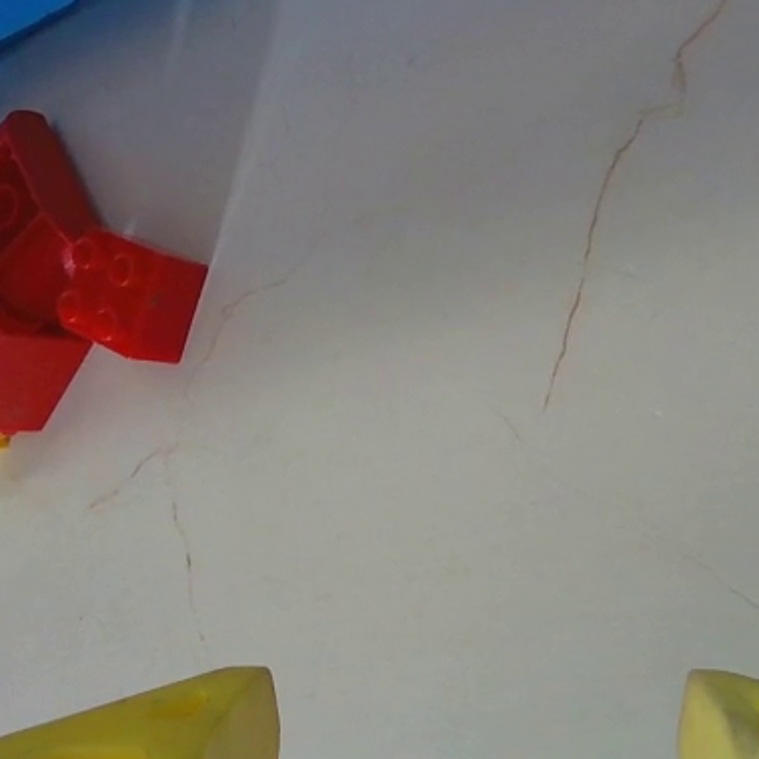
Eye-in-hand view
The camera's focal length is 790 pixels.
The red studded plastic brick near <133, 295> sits 17.3 centimeters from the gripper's fingertips.
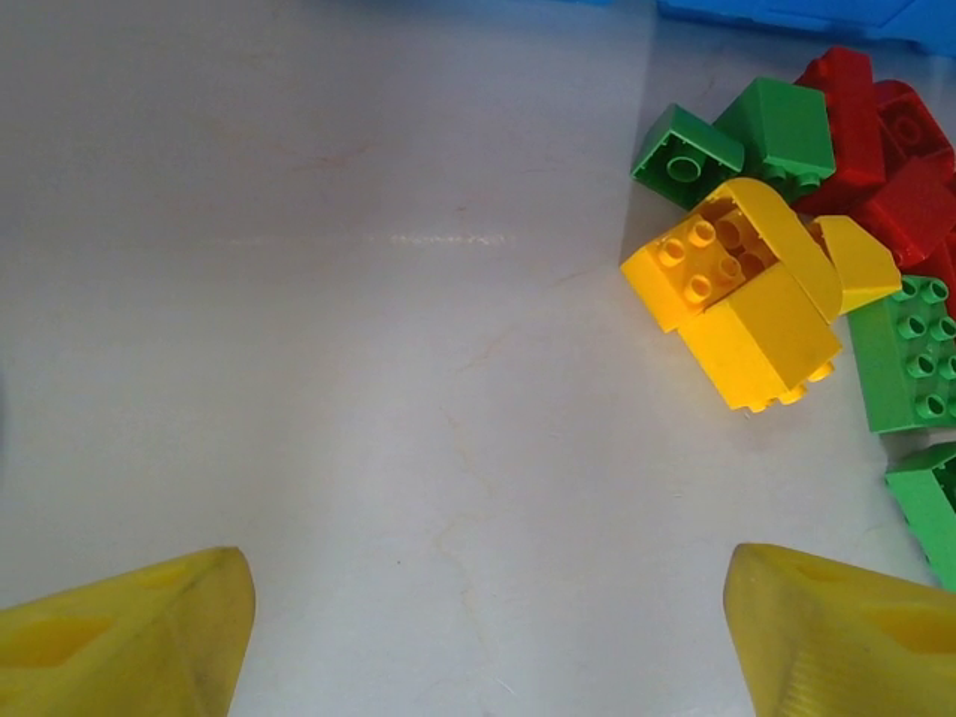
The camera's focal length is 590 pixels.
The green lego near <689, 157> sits 18.7 centimeters from the gripper's fingertips.
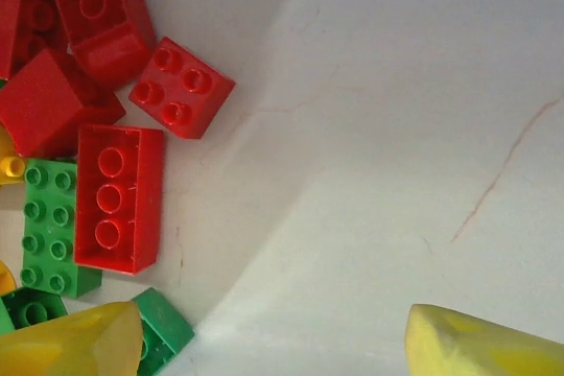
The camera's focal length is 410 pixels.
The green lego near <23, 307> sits 15.8 centimeters from the gripper's fingertips.
